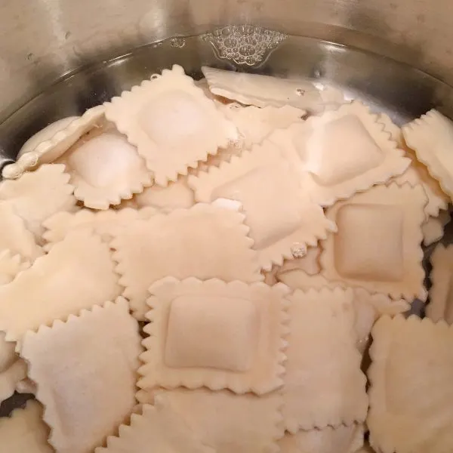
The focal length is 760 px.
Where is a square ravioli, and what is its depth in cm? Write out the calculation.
Position in the image: (183, 251)
Endpoints: (115, 260), (249, 238)
Size in the image = √((249 − 115)² + (260 − 238)²) = 136 px
Actual size ≈ 5.0 cm
Distance = focal length × actual size / size in the image = 760 × 5.0 / 136 = 27.9 cm
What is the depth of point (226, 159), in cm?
29.9
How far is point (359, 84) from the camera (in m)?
0.329
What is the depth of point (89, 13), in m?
0.306
